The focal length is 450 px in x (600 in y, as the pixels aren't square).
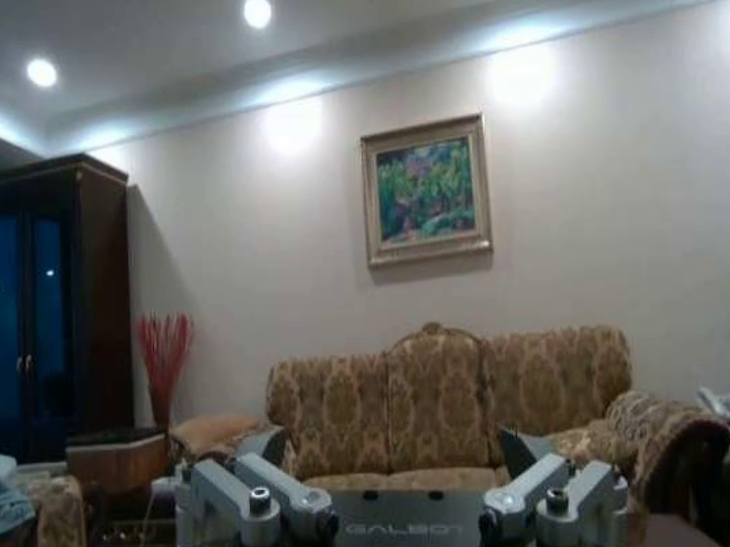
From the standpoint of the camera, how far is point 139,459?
2.359m

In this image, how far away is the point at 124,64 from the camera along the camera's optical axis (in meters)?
3.084

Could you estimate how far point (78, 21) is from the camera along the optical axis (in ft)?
8.805

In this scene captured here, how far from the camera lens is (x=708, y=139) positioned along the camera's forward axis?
2.629 m

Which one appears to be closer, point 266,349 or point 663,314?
point 663,314

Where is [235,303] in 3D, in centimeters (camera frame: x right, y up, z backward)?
(-92.1, -16.1, -315.0)

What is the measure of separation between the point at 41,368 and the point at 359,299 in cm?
215.4

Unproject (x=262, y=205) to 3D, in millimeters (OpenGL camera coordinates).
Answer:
(-729, 363, -3177)

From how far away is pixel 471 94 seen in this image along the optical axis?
9.682ft

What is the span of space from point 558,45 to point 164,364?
10.055ft

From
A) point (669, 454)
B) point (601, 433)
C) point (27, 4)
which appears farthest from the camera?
point (27, 4)

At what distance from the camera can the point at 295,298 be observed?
10.044 feet

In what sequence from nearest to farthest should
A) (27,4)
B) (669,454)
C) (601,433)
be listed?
(669,454)
(601,433)
(27,4)

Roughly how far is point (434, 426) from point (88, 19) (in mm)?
2714

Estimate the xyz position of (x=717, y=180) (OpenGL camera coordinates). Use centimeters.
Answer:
(209.2, 41.3, -260.0)

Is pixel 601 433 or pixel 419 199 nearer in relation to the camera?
pixel 601 433

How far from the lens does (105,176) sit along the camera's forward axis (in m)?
3.181

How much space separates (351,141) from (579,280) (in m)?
1.631

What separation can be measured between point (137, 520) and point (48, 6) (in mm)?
2216

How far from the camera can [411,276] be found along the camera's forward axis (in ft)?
9.584

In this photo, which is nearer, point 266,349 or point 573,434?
point 573,434

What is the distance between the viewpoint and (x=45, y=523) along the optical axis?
1.579 meters

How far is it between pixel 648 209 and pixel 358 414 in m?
1.984
